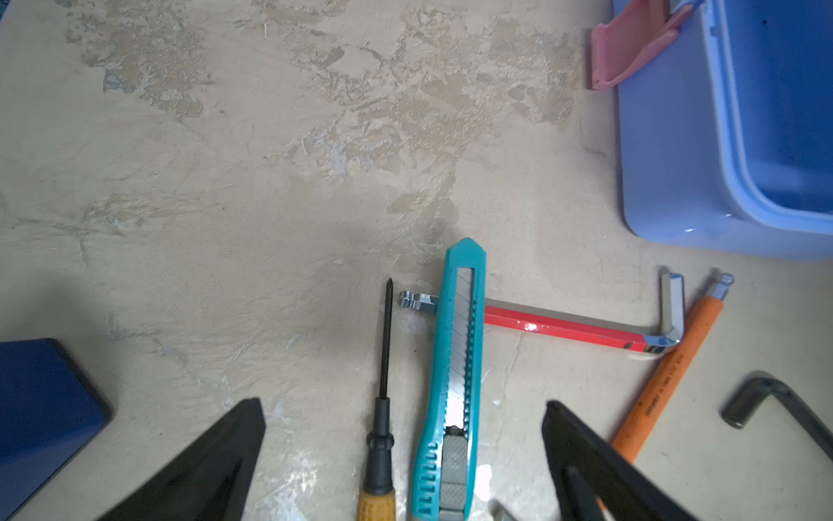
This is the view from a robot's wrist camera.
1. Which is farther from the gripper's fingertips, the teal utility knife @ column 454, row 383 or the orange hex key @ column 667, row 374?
orange hex key
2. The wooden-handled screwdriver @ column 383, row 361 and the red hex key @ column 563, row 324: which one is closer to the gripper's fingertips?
wooden-handled screwdriver
